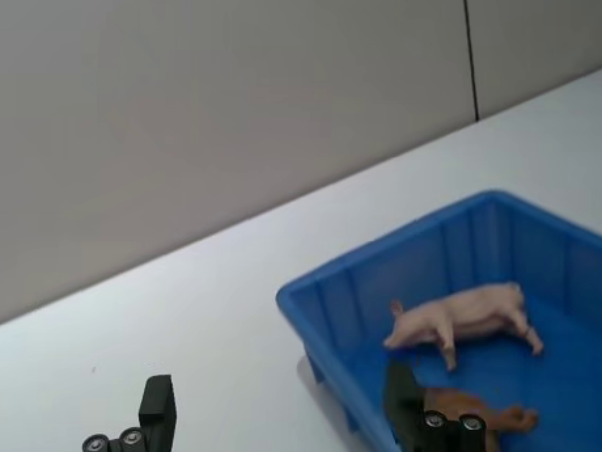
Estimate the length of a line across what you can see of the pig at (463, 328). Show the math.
Physical span ≈ 8.4 cm
Endpoints: (383, 342), (525, 318)
Span in pixels = √((525 − 383)² + (342 − 318)²) = 144 px
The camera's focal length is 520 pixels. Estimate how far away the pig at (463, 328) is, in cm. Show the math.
Distance = focal length × physical span / span in pixels = 520 × 8.4 / 144 = 30.3 cm
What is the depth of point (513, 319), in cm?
30.3
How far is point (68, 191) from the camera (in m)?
0.498
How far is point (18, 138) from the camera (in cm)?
46.7
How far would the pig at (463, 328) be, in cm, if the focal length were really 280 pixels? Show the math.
Distance = focal length × physical span / span in pixels = 280 × 8.4 / 144 = 16.3 cm
